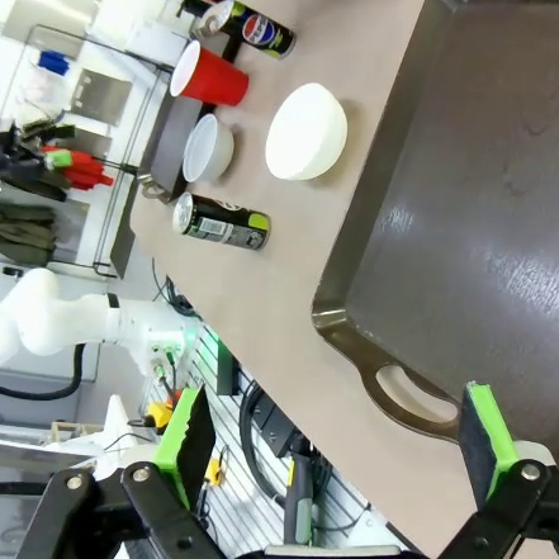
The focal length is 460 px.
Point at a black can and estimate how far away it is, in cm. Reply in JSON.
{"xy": [200, 217], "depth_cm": 52.3}
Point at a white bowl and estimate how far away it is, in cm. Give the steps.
Pixel: (307, 133)
Opposite edges: (285, 179), (329, 92)
Apparent size = √((329 - 285)² + (179 - 92)²) = 97 px
True size ≈ 10.5 cm
Distance from the camera = focal length × true size / apparent size = 460 × 10.5 / 97 = 49.8 cm
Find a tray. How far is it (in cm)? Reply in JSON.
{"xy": [496, 260], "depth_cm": 33.9}
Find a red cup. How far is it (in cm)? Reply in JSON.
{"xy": [203, 76], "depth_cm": 66.6}
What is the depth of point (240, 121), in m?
0.720
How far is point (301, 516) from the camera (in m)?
0.598
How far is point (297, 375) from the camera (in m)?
0.495
